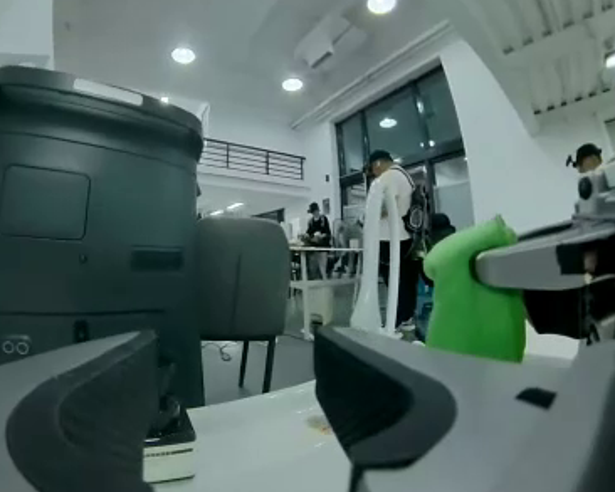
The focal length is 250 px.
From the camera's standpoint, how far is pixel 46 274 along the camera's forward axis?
27.5 cm

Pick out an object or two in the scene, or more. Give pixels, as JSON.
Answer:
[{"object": "dispenser", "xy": [168, 449]}]

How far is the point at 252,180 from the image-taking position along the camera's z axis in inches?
244.58

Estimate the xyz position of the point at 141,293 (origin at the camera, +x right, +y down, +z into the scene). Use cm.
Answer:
(-30.6, 9.9, 41.2)

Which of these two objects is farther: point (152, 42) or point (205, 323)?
point (152, 42)

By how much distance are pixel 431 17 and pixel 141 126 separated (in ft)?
18.208

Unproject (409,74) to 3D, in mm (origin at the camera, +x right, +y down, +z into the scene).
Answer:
(2215, -3284, 4447)

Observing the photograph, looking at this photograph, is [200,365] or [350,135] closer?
[200,365]

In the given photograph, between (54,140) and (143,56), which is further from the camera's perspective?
(143,56)

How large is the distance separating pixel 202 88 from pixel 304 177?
12.122 feet

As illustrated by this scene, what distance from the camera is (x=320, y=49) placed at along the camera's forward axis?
164.62 inches

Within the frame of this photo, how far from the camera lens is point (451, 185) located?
4536 millimetres

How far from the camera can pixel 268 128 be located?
640.6cm

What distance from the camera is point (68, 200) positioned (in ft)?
0.980

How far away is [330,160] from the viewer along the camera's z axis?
6420 mm

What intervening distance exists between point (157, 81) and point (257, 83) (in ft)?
7.875

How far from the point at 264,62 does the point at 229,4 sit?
5.159ft

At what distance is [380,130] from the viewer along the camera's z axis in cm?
552.0
